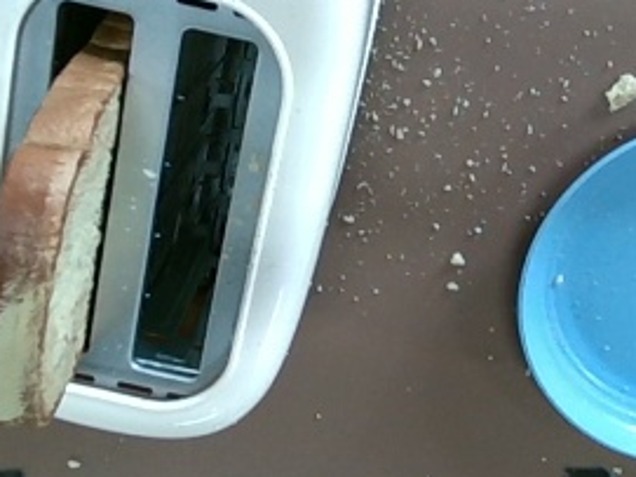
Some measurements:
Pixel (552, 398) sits 0.485 m from the camera.
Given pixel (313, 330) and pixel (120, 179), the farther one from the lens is pixel (313, 330).
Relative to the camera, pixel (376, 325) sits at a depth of 0.506 m.
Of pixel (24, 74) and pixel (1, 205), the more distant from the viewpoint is pixel (24, 74).
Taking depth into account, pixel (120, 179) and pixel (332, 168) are 0.072 m apart.
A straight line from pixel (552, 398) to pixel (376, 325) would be 0.101 m long.
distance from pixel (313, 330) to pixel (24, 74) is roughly 0.254 m
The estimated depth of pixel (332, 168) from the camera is 0.313 m.
